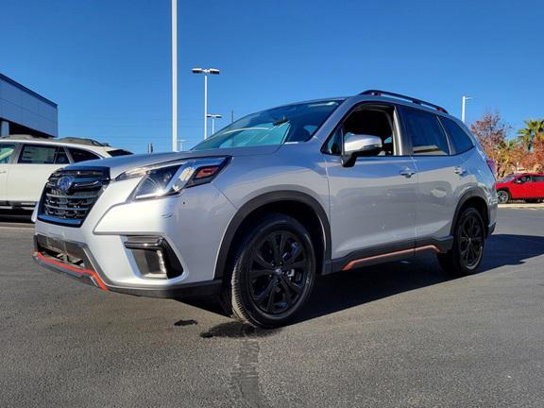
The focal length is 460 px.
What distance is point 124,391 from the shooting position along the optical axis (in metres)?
2.50

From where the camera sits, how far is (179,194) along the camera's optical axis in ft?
9.63

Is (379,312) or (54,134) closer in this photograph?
(379,312)

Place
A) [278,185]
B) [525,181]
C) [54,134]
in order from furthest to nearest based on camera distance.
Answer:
[54,134] → [525,181] → [278,185]

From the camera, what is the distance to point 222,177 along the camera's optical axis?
10.2ft

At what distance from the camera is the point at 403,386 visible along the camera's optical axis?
2612 millimetres

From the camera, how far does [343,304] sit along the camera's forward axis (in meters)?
4.26

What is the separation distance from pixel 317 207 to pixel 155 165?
132 cm

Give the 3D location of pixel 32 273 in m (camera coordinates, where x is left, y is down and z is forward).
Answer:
(2.77, 0.80, 5.30)

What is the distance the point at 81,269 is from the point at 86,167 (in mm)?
726

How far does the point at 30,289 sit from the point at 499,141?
42021 millimetres

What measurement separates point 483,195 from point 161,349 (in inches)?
172

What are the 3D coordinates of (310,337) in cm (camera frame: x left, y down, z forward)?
(-28, 98, 336)

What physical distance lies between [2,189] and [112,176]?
7962mm

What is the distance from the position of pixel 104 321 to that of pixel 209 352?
1.11 metres

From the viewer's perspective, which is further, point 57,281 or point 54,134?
point 54,134

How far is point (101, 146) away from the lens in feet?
32.9

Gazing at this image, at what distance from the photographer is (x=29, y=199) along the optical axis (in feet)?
31.5

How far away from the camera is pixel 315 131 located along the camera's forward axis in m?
3.88

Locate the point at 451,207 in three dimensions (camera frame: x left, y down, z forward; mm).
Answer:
(-2004, 37, 5117)

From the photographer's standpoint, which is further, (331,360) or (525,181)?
(525,181)

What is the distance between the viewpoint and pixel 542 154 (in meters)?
43.6

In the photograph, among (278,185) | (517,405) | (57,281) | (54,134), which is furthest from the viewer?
(54,134)
